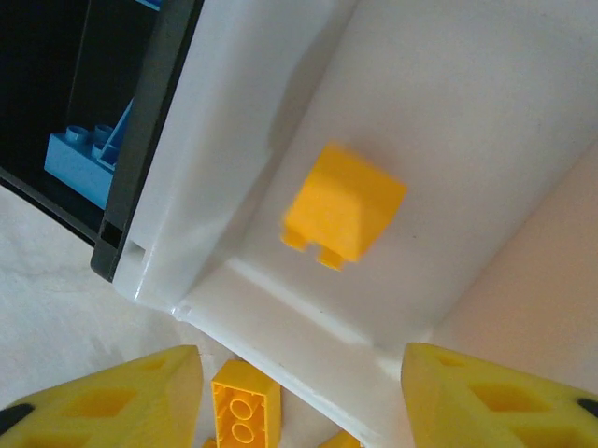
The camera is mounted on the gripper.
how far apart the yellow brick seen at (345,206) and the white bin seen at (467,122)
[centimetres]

5.7 centimeters

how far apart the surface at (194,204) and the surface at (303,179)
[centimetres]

6.3 centimeters

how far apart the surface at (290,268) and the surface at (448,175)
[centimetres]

8.3 centimeters

